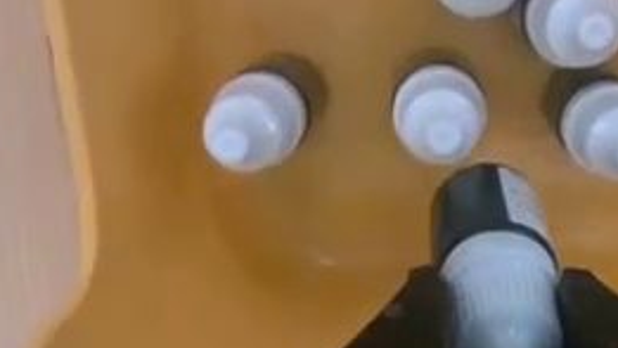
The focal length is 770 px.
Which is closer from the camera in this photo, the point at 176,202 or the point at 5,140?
the point at 176,202

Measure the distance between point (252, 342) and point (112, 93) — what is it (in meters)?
0.058

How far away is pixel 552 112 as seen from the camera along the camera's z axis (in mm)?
166

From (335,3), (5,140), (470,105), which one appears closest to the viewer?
(470,105)

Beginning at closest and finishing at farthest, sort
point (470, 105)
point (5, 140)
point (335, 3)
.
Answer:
point (470, 105)
point (335, 3)
point (5, 140)

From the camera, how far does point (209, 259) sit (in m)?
0.179

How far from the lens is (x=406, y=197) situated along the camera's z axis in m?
0.179

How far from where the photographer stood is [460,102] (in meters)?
0.136

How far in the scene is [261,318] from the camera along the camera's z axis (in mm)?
172

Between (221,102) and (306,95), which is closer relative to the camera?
(221,102)

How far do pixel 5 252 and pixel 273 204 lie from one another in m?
0.068

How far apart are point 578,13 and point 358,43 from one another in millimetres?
57

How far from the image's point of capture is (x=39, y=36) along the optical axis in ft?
0.608

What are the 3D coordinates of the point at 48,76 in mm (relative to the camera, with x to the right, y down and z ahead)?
(-58, -22, 187)

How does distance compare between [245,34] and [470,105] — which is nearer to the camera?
[470,105]

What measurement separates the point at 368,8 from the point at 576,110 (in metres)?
0.053

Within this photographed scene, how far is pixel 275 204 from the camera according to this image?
185 mm

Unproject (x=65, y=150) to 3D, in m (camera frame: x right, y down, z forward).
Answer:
(-0.056, -0.005, 0.191)

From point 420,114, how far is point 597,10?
3.6cm

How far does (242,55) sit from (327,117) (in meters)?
0.023

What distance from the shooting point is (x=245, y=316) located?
0.562 feet

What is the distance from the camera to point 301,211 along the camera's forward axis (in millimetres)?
185

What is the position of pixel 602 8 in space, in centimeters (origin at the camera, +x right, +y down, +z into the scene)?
(5.0, -2.9, 12.6)
